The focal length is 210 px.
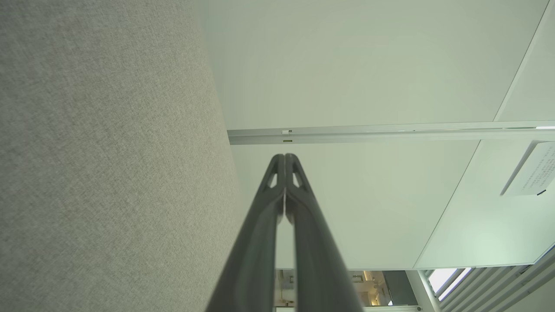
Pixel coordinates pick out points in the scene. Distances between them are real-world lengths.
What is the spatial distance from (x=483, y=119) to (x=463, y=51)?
269 millimetres

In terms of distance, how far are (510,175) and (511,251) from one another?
60.1 centimetres

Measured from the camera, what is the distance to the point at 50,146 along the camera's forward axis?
0.12 meters

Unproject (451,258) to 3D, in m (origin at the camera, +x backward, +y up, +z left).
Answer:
(-1.104, -0.608, -0.933)

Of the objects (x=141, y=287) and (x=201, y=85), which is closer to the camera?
(x=141, y=287)

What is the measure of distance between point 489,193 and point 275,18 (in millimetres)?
1114

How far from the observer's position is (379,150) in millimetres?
794

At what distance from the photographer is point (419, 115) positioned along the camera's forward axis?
0.72 meters

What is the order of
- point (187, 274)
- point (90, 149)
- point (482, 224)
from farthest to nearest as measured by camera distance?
point (482, 224), point (187, 274), point (90, 149)

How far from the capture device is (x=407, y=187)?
0.88 metres

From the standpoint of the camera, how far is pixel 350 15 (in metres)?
0.58

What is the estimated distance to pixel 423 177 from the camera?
852 millimetres

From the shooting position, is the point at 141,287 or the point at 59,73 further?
the point at 141,287

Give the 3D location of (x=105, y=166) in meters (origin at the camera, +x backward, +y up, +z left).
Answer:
(-0.161, -0.016, 0.136)

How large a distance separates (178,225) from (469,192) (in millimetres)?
1128

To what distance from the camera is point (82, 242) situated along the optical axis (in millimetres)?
141

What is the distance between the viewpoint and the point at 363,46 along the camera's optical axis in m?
0.62

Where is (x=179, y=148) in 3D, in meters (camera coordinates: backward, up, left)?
(-0.263, -0.003, 0.125)

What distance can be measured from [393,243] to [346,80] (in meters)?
0.90

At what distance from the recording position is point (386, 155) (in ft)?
2.63

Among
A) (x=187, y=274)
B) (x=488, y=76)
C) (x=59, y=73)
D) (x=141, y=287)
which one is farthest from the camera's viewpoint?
(x=488, y=76)

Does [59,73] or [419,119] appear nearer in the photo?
[59,73]

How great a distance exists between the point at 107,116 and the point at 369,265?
4.572ft
